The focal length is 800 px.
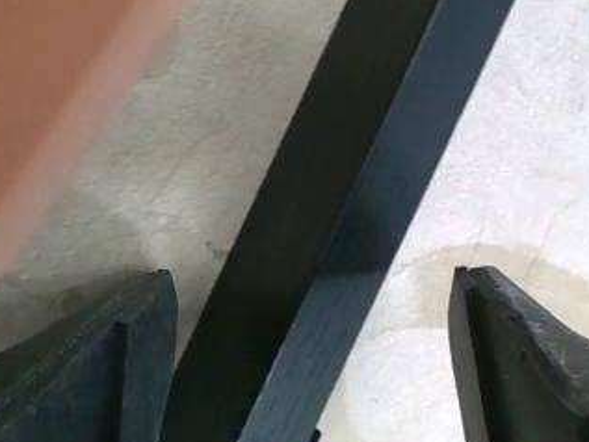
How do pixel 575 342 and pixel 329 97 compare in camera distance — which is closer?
pixel 575 342

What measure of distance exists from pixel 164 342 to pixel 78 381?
0.135ft

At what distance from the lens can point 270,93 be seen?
0.509 ft

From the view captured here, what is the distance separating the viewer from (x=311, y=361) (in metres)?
0.158

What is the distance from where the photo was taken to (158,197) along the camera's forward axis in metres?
0.151

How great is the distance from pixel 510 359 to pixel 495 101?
0.321 ft

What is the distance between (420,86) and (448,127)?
15 millimetres

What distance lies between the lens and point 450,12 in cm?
14.5

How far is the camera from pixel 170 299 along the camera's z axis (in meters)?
0.143

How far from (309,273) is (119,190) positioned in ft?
0.122

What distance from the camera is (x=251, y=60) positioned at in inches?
5.92

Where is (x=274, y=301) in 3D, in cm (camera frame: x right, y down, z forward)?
(-0.3, 1.5, 15.2)

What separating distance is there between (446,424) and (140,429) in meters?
0.123

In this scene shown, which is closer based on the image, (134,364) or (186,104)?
(134,364)

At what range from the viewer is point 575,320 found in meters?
0.247

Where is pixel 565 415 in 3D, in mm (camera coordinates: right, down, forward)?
(28, 20, 81)

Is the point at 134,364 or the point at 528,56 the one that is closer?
the point at 134,364

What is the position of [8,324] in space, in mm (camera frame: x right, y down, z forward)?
(-49, 17, 144)

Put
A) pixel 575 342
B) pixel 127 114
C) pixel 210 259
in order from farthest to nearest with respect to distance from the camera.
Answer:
pixel 210 259, pixel 127 114, pixel 575 342

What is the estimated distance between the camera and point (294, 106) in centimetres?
16.0

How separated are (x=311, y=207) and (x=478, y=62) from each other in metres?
0.045

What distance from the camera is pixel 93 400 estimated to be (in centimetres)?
10.5

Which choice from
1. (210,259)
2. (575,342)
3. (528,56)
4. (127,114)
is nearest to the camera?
(575,342)
